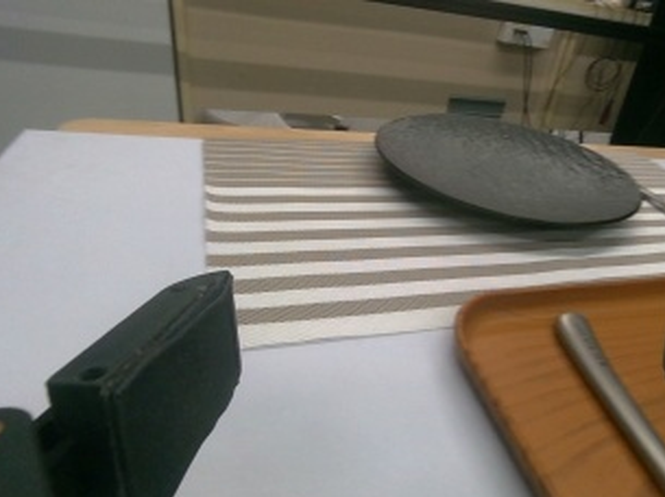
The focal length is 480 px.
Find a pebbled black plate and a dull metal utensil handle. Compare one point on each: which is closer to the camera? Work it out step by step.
Pebbled black plate: pixel (498, 166), depth ≈ 39.6 cm
Dull metal utensil handle: pixel (653, 450), depth ≈ 17.0 cm
Comparison: 17.0 < 39.6
Closer to the camera: dull metal utensil handle
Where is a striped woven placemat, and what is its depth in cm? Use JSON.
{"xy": [358, 258], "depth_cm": 26.0}
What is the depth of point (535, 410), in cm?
18.4
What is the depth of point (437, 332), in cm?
21.8
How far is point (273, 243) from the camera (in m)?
0.259
